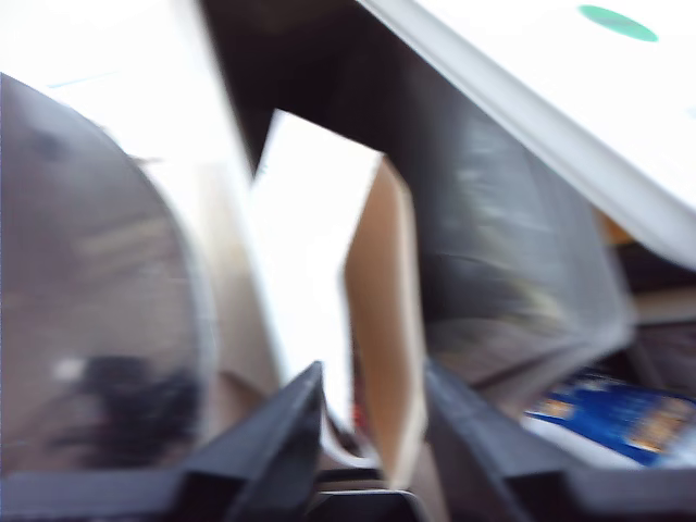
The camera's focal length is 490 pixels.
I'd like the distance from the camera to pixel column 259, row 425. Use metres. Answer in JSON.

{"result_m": 0.094}

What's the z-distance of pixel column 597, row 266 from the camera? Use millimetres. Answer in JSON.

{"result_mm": 370}

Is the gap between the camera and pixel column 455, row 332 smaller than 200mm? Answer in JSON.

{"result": false}

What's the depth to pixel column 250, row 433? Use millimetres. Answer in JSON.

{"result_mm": 91}

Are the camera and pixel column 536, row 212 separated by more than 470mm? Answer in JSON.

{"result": false}

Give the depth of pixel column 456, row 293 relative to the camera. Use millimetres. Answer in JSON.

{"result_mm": 446}

